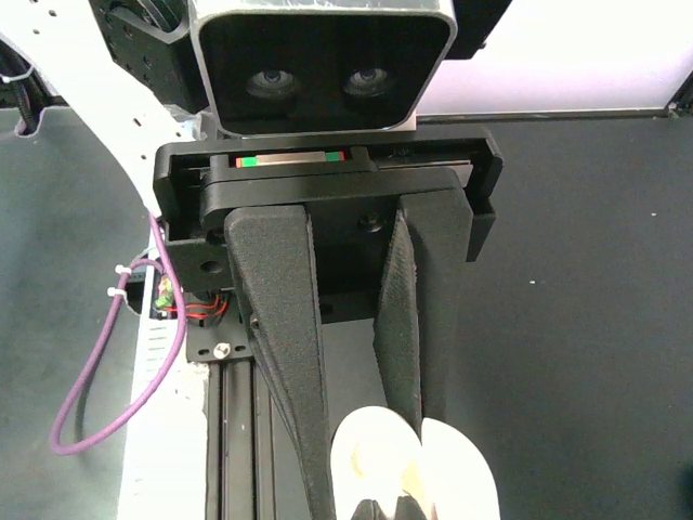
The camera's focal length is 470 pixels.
### Between the point at column 679, row 379 and the point at column 630, row 82, which is further from where the shot was taken?
A. the point at column 630, row 82
B. the point at column 679, row 379
A

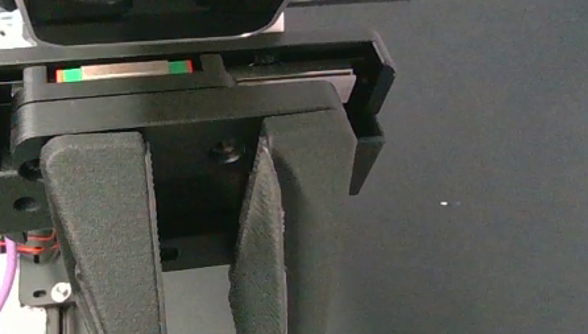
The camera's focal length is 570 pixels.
### Between the point at column 114, row 260 and the point at column 497, row 252, which is further from where the shot was taken?
A. the point at column 497, row 252
B. the point at column 114, row 260
A

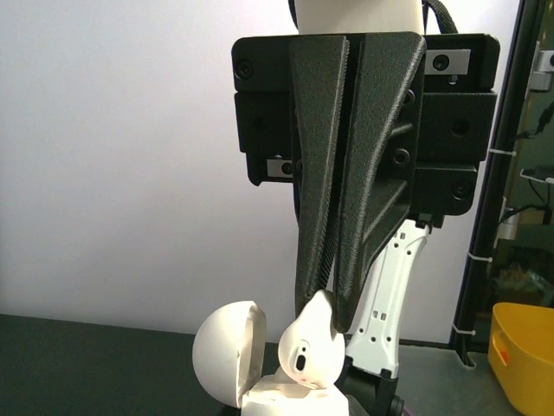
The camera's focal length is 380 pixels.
### Between the point at column 364, row 59 and the point at column 80, row 211, which is further from where the shot was taken?
A. the point at column 364, row 59
B. the point at column 80, row 211
B

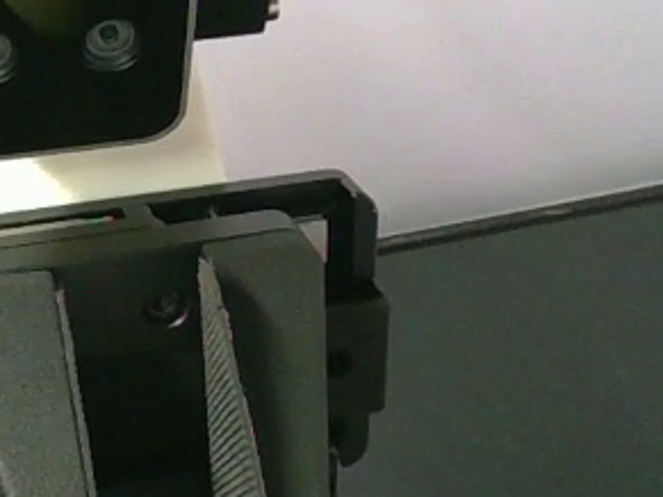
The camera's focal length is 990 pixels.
### Between the point at column 652, row 233 and the point at column 611, row 468, which is further from where the shot was taken?
A. the point at column 652, row 233
B. the point at column 611, row 468
A

